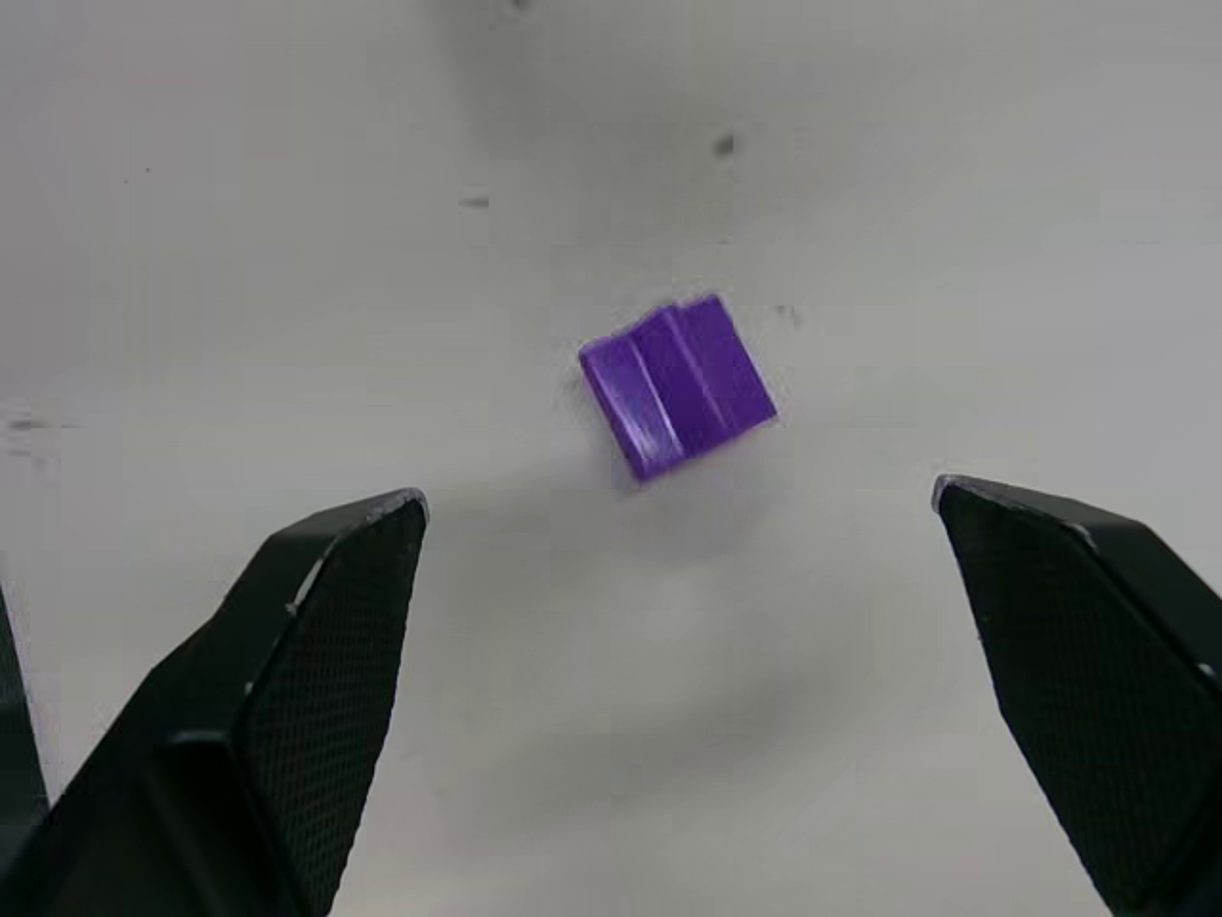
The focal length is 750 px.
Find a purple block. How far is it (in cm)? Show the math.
Position in the image: (676, 386)
Edge pixels: (608, 417), (744, 351)
Apparent size = √((744 - 608)² + (417 - 351)²) = 151 px
Actual size ≈ 3.0 cm
Distance = focal length × actual size / apparent size = 750 × 3.0 / 151 = 14.9 cm
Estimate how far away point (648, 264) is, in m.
0.17
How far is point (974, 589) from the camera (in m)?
0.09
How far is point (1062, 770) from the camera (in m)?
0.07
